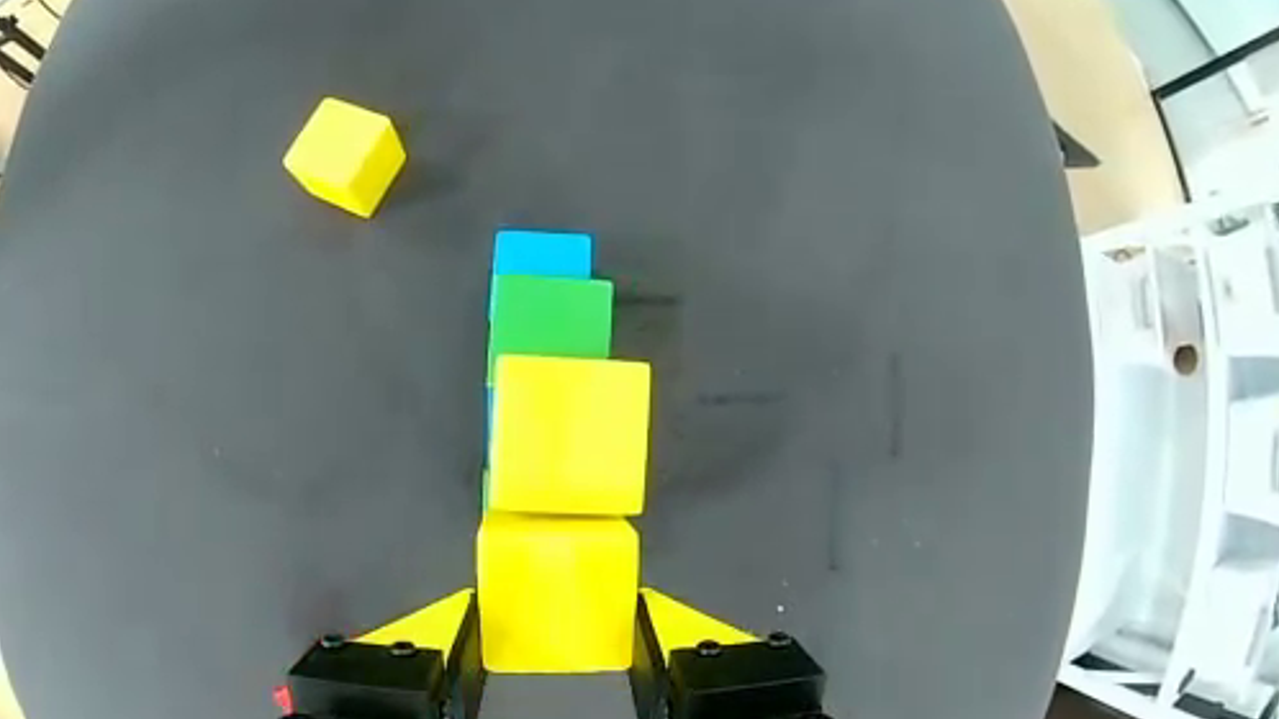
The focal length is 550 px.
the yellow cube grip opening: 30 mm
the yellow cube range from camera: 98 mm
